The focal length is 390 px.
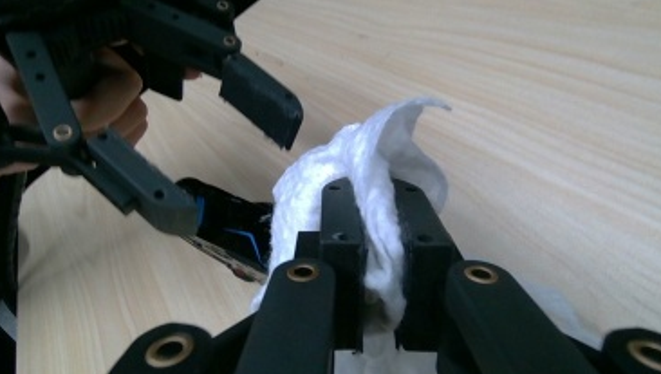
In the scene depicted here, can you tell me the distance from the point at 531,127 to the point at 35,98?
8.42 inches

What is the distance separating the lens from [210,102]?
374mm

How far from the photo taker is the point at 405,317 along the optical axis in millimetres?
76

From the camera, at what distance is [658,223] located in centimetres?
15.0

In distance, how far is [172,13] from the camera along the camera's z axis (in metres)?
0.161

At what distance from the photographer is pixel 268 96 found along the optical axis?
156 millimetres

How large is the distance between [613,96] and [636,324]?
0.374 feet

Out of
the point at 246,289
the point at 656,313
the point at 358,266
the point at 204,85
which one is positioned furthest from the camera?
the point at 204,85

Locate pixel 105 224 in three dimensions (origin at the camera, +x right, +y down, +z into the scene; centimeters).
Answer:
(-18.2, 3.1, 31.7)

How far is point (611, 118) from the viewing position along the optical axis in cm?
18.5

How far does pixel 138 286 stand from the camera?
0.254 meters

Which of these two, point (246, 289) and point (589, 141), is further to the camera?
point (246, 289)

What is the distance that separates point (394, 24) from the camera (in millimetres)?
319

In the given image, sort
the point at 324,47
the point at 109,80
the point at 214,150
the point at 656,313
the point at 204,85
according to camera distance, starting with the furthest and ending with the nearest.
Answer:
1. the point at 204,85
2. the point at 324,47
3. the point at 214,150
4. the point at 109,80
5. the point at 656,313

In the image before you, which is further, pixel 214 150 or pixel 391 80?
pixel 214 150

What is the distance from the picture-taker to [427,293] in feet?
0.243

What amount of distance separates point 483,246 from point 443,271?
11.2 centimetres

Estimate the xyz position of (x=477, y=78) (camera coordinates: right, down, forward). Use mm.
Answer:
(91, -67, 240)

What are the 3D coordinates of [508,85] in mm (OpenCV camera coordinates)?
(103, -59, 226)

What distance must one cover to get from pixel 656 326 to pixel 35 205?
489mm

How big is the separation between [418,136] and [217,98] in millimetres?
218

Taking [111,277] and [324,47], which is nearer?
[111,277]

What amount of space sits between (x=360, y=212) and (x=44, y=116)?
110mm
